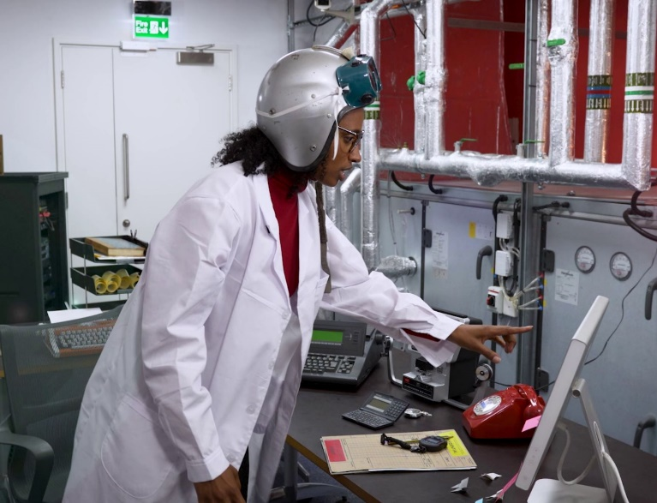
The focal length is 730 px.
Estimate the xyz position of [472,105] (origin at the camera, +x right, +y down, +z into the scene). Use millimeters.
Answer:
(791, -801, 3998)

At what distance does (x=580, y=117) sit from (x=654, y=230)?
1.78 meters

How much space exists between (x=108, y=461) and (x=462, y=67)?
10.3ft

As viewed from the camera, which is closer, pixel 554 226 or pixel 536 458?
pixel 536 458

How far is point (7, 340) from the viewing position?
194cm

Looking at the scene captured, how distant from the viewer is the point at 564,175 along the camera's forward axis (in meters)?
2.55

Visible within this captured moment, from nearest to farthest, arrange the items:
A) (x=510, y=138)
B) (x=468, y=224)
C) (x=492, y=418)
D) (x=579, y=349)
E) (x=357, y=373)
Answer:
1. (x=579, y=349)
2. (x=492, y=418)
3. (x=357, y=373)
4. (x=468, y=224)
5. (x=510, y=138)

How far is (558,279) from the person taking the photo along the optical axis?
2914 millimetres

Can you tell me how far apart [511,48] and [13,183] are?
2962 mm

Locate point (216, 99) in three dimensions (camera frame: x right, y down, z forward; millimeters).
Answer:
(-750, -1013, 4859)

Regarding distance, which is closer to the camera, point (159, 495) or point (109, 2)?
point (159, 495)

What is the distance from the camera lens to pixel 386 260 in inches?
148

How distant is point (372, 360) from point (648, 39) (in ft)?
4.32

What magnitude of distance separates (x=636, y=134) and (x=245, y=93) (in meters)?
3.12

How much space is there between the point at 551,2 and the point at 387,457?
205 centimetres

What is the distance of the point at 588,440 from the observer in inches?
68.8

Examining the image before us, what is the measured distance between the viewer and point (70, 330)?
6.70ft

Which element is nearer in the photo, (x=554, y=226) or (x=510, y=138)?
(x=554, y=226)

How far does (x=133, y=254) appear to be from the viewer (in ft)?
10.0

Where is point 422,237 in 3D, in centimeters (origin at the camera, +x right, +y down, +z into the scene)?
(48, -7, 371)

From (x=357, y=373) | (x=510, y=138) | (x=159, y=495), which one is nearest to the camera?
(x=159, y=495)

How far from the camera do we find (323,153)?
4.99 feet

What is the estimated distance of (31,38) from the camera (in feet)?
14.4
